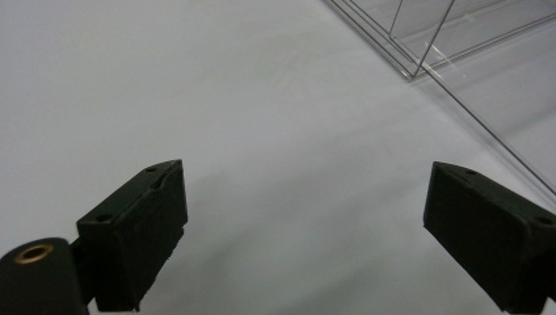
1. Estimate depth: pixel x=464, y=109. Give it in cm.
About 15.4 centimeters
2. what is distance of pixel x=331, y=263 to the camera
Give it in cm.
About 11.3 centimeters
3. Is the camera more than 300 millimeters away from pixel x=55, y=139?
No
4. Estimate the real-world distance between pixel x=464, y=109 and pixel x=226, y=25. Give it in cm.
About 15.6 centimeters
